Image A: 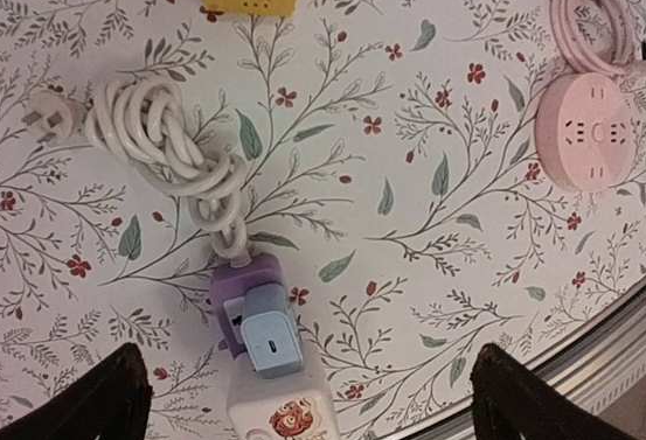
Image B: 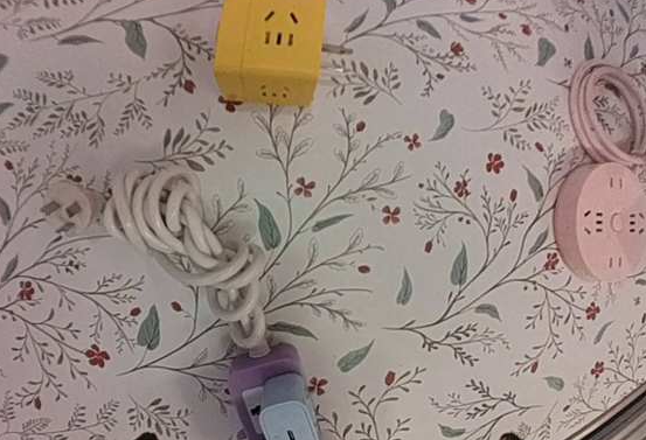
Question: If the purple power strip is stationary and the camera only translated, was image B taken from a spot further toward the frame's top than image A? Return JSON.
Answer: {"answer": "yes"}

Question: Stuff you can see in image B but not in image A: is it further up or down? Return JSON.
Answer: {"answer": "up"}

